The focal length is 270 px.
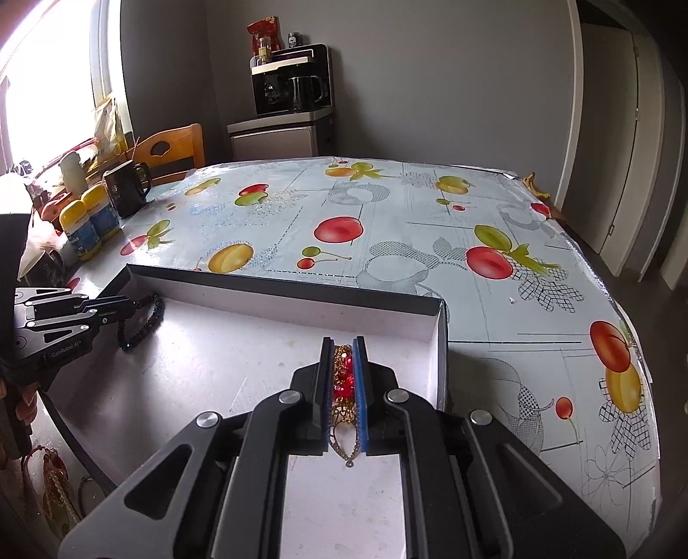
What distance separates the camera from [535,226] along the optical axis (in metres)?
0.29

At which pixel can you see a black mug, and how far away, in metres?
(124,189), 0.398 metres

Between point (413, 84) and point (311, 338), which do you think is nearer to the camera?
point (311, 338)

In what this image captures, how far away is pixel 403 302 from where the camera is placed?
0.15m

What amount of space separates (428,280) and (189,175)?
2.097 ft

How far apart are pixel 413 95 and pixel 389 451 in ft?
4.40

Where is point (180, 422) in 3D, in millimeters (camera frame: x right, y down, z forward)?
(-103, 90, 129)

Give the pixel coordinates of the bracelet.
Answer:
[149, 322]

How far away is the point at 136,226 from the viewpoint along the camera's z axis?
0.38 meters

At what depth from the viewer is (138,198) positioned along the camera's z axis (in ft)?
1.43

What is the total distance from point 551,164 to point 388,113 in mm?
917

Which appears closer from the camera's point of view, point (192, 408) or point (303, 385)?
point (303, 385)

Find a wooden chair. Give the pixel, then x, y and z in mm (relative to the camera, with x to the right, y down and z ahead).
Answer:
(171, 151), at (-520, -401, 618)

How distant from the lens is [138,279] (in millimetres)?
215

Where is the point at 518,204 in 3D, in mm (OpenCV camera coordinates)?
(281, -124, 338)

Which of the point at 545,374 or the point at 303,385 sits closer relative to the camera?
the point at 303,385

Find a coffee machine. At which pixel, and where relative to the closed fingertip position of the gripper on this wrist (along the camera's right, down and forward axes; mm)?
(292, 82), offset (-219, -929, 791)

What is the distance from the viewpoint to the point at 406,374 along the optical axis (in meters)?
0.15

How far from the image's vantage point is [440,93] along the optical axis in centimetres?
93.8

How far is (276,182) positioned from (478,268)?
13.94 inches

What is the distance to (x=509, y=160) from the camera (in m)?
1.05
